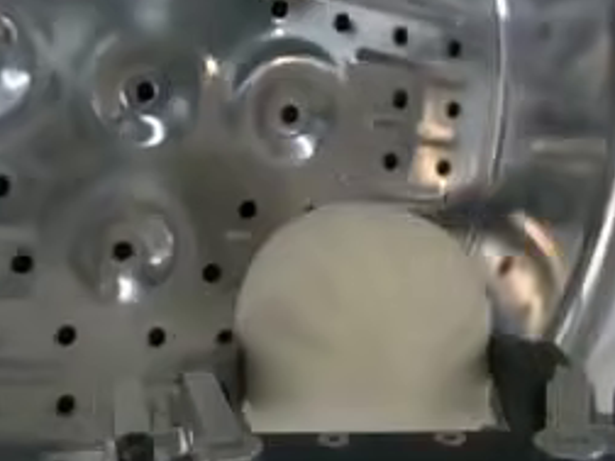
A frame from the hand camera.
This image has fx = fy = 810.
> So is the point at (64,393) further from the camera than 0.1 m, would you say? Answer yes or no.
Yes.
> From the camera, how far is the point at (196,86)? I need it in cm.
Around 26.1 cm.
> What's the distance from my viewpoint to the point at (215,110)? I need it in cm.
Around 26.5 cm.
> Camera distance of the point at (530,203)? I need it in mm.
Around 291 mm.
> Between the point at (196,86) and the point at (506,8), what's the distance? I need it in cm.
Around 12.3 cm.
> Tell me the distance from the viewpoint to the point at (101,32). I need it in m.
Around 0.246 m.
